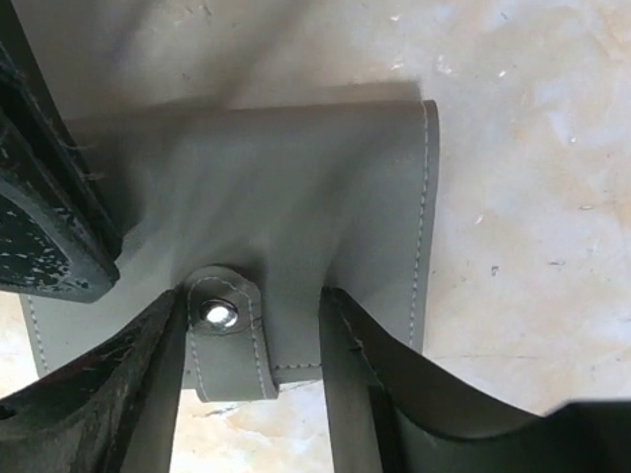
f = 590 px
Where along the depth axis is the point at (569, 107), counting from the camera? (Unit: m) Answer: About 0.15 m from the camera.
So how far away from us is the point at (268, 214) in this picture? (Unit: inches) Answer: Around 6 in.
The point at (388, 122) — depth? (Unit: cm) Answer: About 14 cm from the camera.
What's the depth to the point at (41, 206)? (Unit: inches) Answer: Maybe 4 in.
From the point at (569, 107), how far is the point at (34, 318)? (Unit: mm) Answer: About 151 mm.
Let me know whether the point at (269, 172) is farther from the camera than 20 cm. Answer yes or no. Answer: No.
